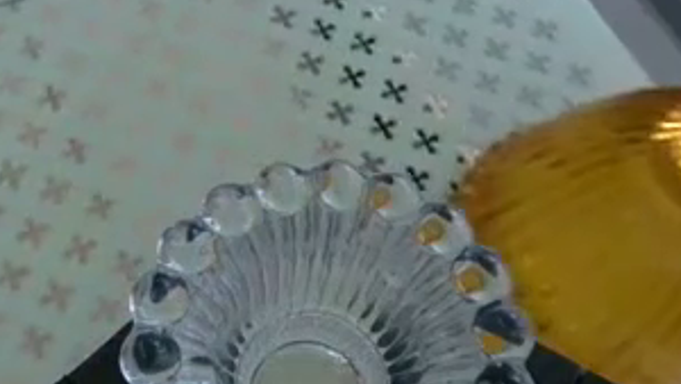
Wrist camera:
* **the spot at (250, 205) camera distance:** 78 mm
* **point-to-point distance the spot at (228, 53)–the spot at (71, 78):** 40 mm
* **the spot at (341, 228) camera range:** 81 mm
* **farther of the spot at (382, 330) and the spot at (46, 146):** the spot at (46, 146)
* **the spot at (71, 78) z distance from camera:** 177 mm
